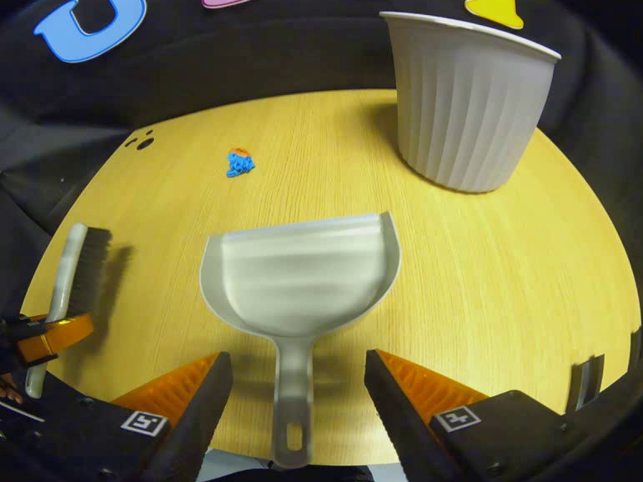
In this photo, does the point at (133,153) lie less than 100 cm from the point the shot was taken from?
yes

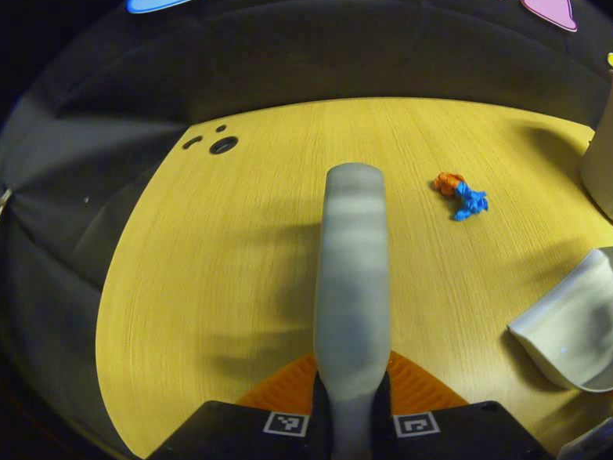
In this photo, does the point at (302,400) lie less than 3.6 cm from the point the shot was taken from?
no

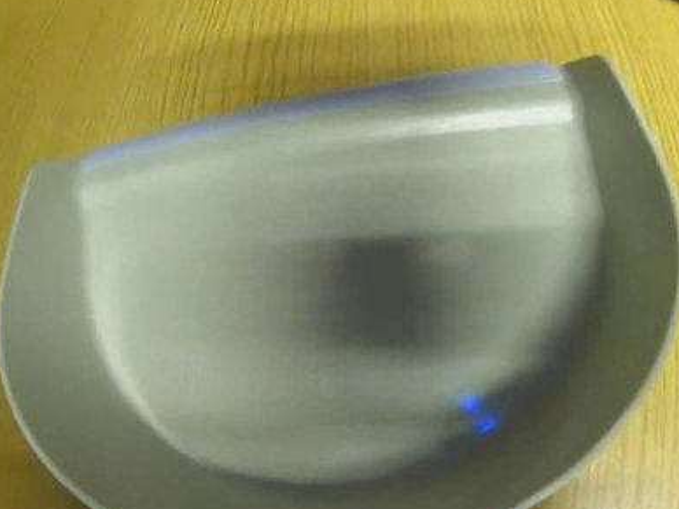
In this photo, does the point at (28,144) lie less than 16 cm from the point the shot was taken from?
no

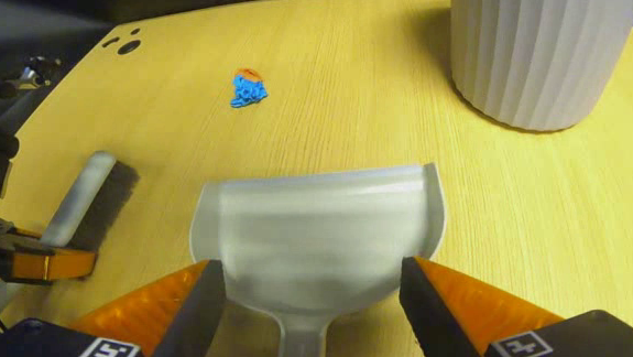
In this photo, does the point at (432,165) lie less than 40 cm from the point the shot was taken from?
yes

